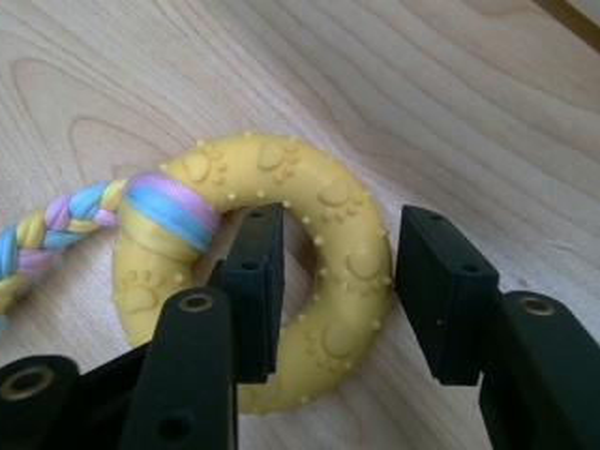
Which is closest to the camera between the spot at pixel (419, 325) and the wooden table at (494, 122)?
The closer one is the spot at pixel (419, 325).
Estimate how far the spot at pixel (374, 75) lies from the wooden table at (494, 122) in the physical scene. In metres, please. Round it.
The distance is about 0.04 m.
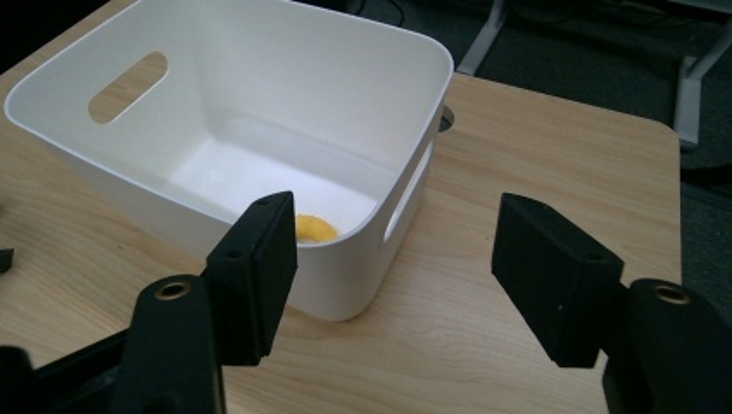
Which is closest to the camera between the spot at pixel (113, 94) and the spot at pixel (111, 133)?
The closer one is the spot at pixel (111, 133).
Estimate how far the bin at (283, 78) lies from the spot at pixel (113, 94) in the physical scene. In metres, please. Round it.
The distance is about 0.26 m.
